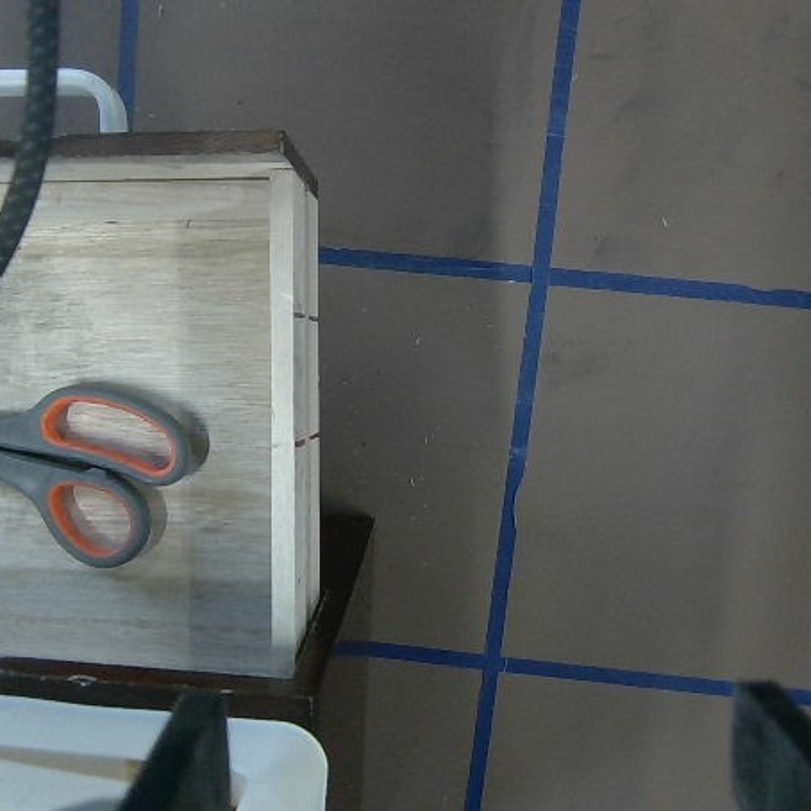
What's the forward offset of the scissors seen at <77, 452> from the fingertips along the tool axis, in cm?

About 21.2 cm, forward only.

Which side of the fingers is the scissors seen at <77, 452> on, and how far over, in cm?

16.4 cm to the left.

